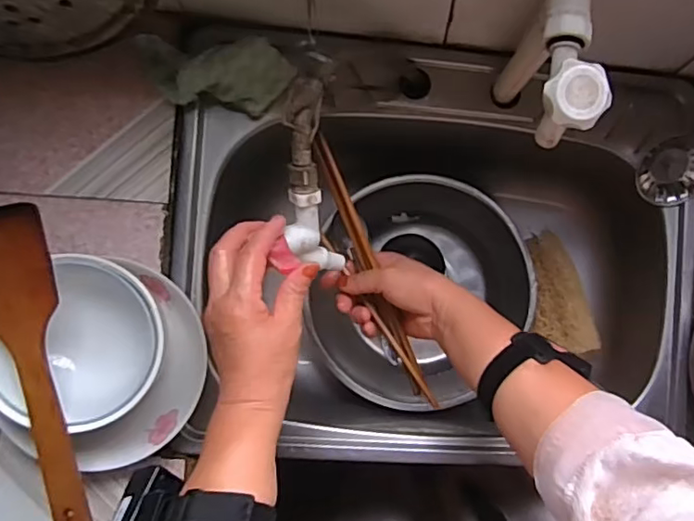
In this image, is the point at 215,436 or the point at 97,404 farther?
the point at 97,404

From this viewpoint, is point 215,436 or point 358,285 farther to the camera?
point 358,285

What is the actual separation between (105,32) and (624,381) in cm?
65.8

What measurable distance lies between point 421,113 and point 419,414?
33.1cm

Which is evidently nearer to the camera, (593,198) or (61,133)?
(61,133)

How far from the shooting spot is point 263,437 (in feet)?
1.35

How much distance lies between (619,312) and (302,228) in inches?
16.74

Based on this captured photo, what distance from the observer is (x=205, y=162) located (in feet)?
1.96

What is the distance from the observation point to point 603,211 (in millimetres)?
678

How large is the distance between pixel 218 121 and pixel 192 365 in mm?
239

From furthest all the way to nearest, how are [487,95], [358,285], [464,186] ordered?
[464,186] → [487,95] → [358,285]

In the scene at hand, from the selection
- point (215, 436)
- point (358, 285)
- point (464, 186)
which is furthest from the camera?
point (464, 186)

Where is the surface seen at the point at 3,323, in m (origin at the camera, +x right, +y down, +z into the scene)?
(-0.262, 0.051, 0.498)

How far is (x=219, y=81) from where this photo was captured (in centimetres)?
57.6

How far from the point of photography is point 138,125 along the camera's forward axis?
59.5 centimetres

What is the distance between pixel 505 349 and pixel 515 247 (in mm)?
250

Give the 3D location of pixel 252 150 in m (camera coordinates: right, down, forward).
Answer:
(-0.089, -0.109, 0.605)

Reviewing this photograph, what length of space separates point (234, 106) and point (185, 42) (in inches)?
3.30

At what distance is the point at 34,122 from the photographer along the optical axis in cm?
61.5

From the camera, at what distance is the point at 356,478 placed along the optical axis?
1.21 metres

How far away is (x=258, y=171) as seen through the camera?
61.1 cm

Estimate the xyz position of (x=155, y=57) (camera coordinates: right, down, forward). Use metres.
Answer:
(-0.174, -0.190, 0.591)

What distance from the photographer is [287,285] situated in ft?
1.47
